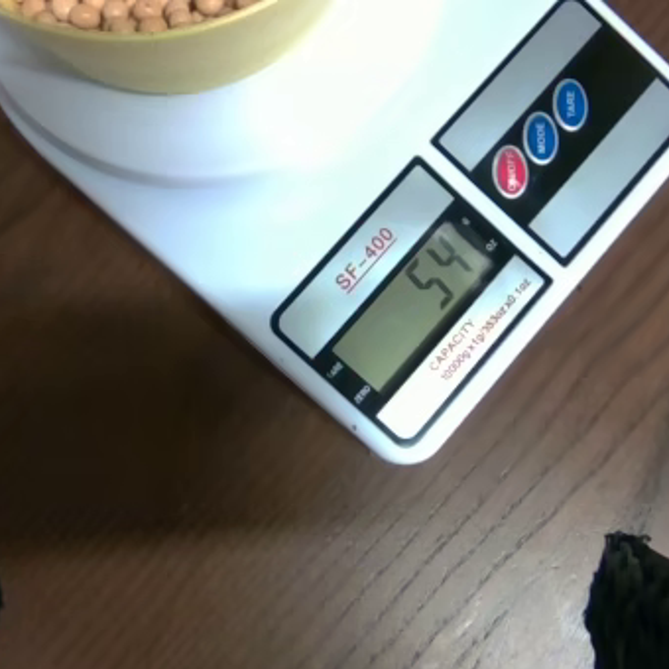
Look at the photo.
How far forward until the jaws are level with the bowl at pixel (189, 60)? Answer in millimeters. 92 millimeters
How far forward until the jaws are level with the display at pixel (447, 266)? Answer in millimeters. 109 millimeters
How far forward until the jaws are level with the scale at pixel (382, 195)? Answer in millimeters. 118 millimeters
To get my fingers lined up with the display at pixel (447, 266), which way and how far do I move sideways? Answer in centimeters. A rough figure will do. right 4 centimeters
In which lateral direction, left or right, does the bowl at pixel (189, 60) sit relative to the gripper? left
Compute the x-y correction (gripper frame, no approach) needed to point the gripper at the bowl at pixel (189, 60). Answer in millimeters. left 25 millimeters; up 68 millimeters
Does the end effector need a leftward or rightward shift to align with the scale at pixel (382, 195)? right
